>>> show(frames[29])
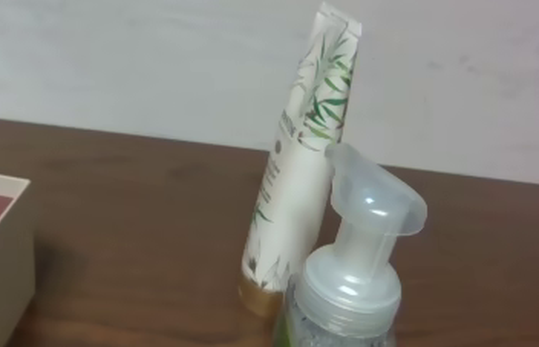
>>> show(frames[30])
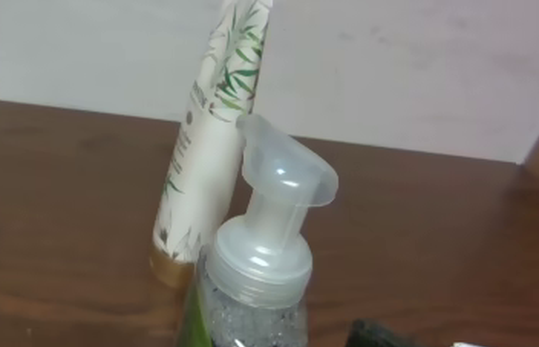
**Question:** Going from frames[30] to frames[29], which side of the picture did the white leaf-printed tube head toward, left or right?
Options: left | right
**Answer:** right

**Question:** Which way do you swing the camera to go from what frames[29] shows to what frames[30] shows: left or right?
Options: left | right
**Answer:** right

